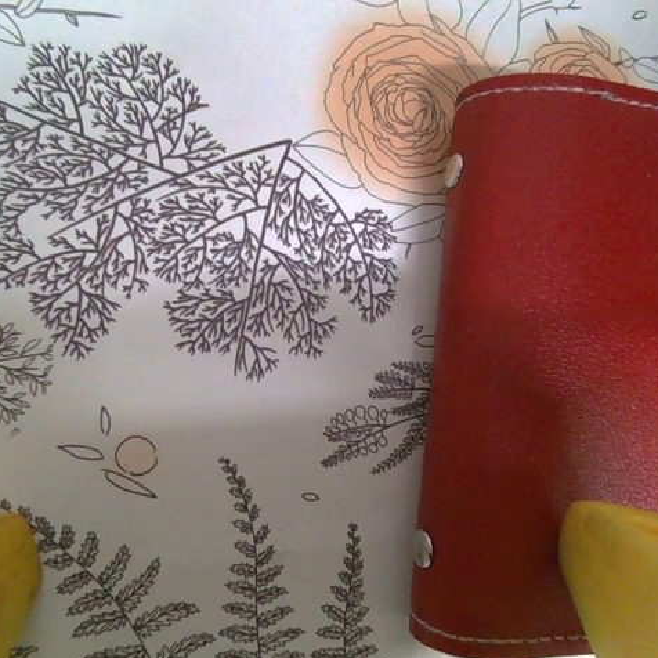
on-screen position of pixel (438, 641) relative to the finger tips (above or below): below
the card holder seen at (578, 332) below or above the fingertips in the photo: above
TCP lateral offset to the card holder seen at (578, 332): right by 2 in
